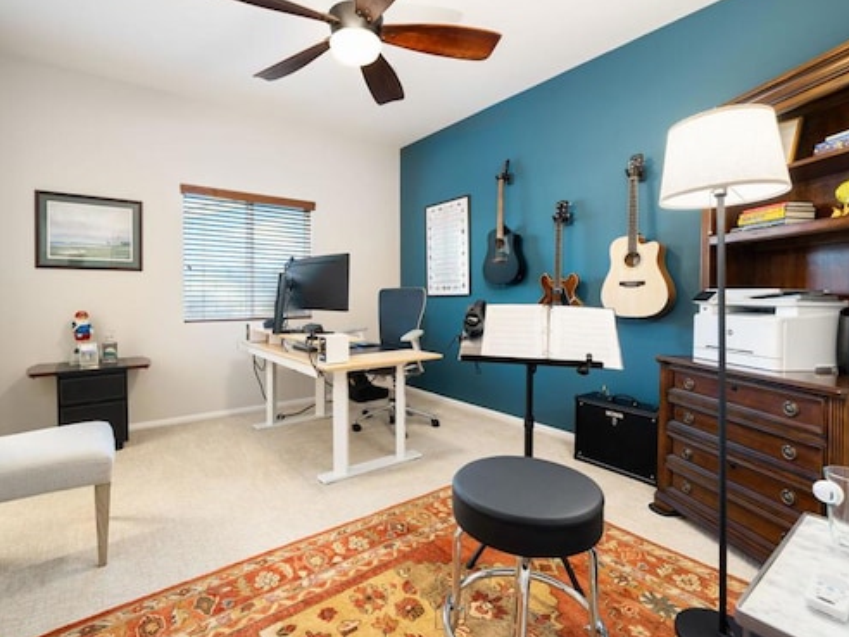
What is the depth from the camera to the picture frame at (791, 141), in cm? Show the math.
Edges: (798, 117), (789, 164)
True size across the view ≈ 22.1 cm
Size in the image = √((798 - 789)² + (164 - 117)²) = 48 px
Focal length ≈ 440 px
Distance = focal length × true size / size in the image = 440 × 22.1 / 48 = 202.6 cm
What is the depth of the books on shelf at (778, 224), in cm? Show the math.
Edges: (729, 230), (816, 220)
True size across the view ≈ 38.1 cm
Size in the image = √((816 - 729)² + (230 - 220)²) = 88 px
Distance = focal length × true size / size in the image = 440 × 38.1 / 88 = 190.5 cm
